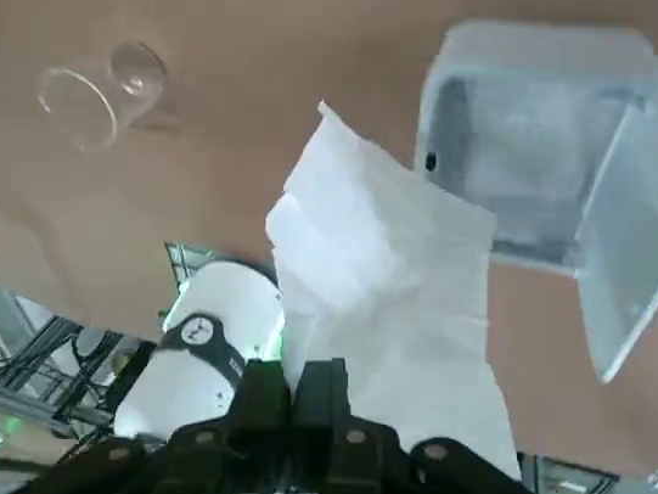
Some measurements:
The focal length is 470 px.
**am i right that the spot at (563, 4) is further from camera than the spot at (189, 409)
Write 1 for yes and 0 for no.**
0

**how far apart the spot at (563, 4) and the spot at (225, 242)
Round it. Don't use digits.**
forty-five centimetres

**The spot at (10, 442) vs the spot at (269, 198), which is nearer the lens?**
the spot at (269, 198)

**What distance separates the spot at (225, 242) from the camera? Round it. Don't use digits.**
sixty-two centimetres

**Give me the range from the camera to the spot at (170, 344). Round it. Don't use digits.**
fifty-four centimetres

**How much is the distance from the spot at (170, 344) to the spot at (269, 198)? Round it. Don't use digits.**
twenty centimetres

